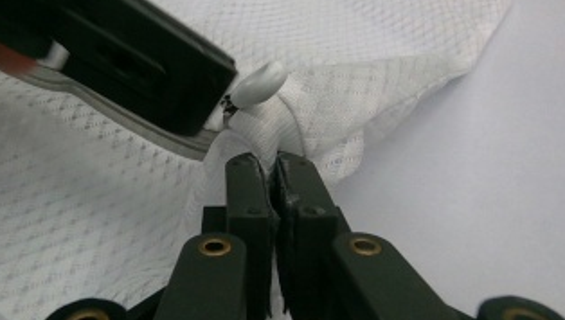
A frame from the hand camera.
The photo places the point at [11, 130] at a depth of 7.0 inches.
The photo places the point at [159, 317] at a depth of 2.1 inches.
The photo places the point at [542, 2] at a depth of 12.5 inches.
